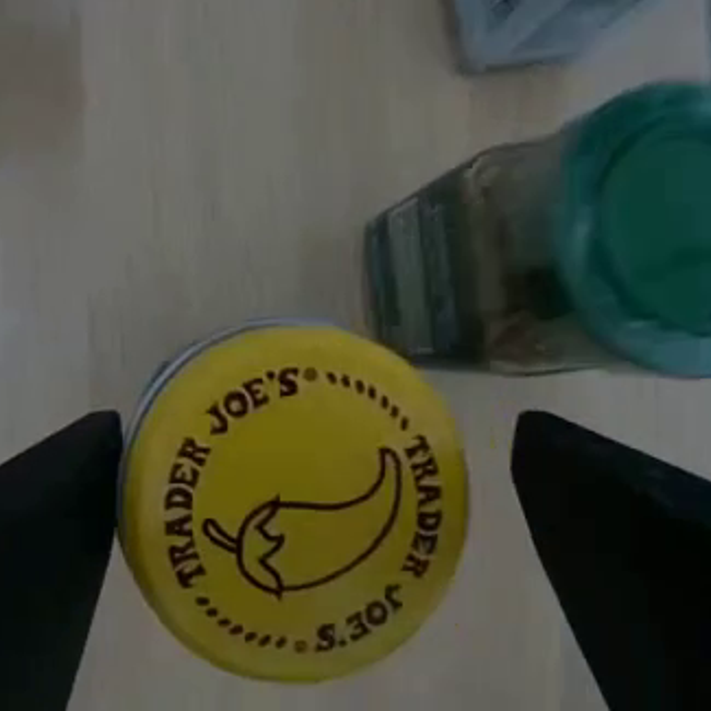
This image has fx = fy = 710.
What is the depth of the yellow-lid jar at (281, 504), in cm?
9.6
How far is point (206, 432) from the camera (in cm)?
9.2
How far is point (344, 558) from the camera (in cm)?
9.4
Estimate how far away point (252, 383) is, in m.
0.094
